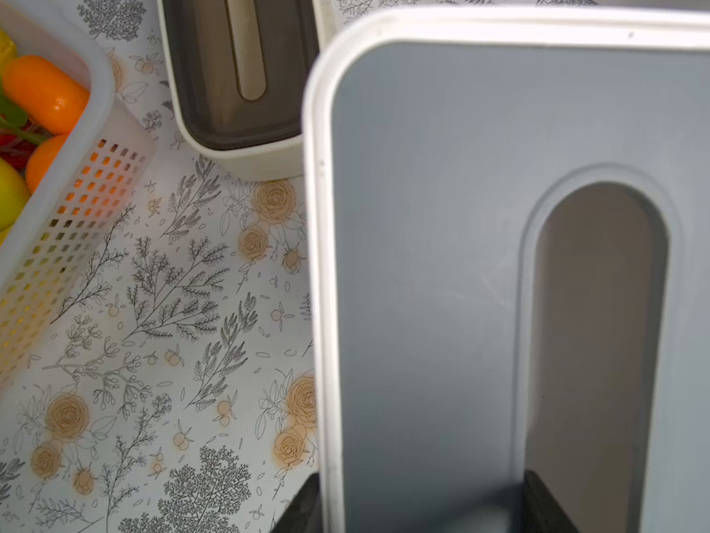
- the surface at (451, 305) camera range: 2.8in
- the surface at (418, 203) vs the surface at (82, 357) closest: the surface at (418, 203)
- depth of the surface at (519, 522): 3.0in
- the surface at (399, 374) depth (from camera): 2.9in
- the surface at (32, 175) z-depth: 12.6in
